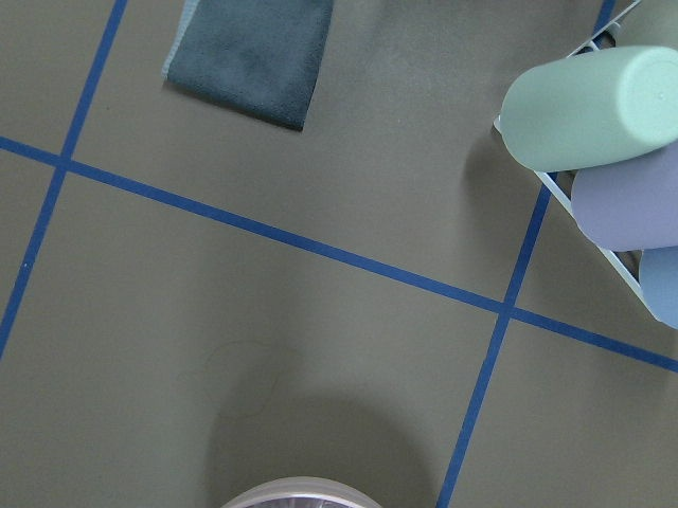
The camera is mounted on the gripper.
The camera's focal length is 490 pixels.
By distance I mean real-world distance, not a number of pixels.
**Question:** How far do you reckon the point at column 443, row 184 is from the point at column 378, row 24? Round it. Reply in plain English.
**Answer:** As the crow flies, the point at column 443, row 184 to the point at column 378, row 24 is 15cm.

**Question:** Under 20cm from the camera, the point at column 377, row 268? Yes or no?
**Answer:** No.

**Question:** Depth reading at the point at column 402, row 286? Round it. Reply in plain English.
**Answer:** The point at column 402, row 286 appears at a camera distance of 42cm.

**Question:** In the actual world, the point at column 402, row 286 is how far from the point at column 32, row 327? Round it. Reply in plain English.
**Answer:** The 3D distance between the point at column 402, row 286 and the point at column 32, row 327 comes to 32cm.

**Question:** distance camera the point at column 443, row 184
Round it. Reply in plain English.
**Answer:** The camera sees the point at column 443, row 184 at a depth of 42cm.

**Question:** How far does the point at column 32, row 327 lie from the point of view of this shot? Round it. Reply in plain English.
**Answer:** The range from the camera to the point at column 32, row 327 is 42cm.

**Question:** I'd like the distance from the camera to the point at column 378, row 24. Round it. Reply in plain English.
**Answer:** Seen from the camera, the point at column 378, row 24 lies at a depth of 42cm.

**Question:** Report the depth value at the point at column 435, row 370. Round it. Reply in plain English.
**Answer:** The depth of the point at column 435, row 370 is 42cm.

